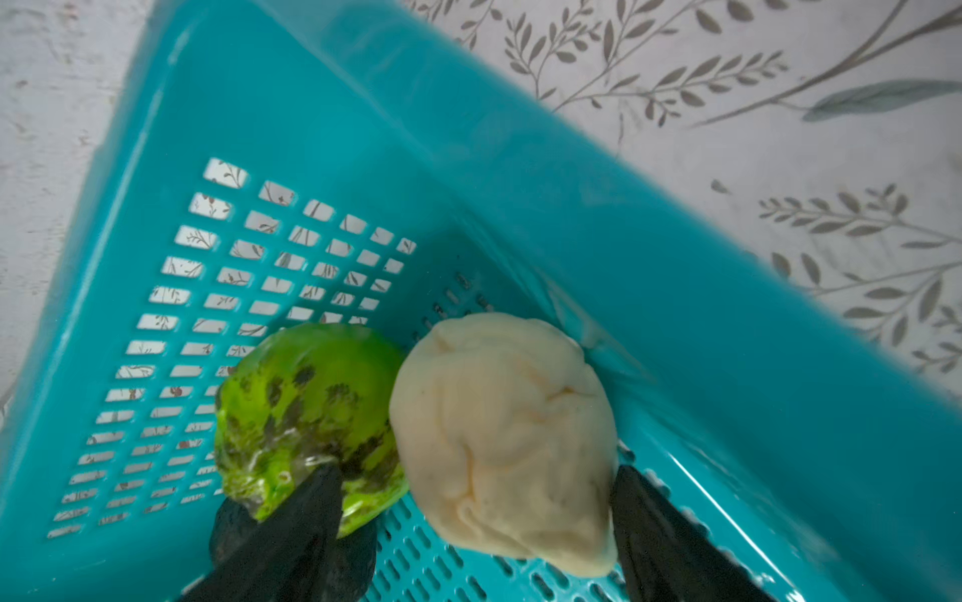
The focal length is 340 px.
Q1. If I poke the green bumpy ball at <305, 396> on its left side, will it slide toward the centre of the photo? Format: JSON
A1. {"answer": "yes"}

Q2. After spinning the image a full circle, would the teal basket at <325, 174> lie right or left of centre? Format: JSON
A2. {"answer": "left"}

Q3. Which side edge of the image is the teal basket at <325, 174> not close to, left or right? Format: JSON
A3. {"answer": "right"}

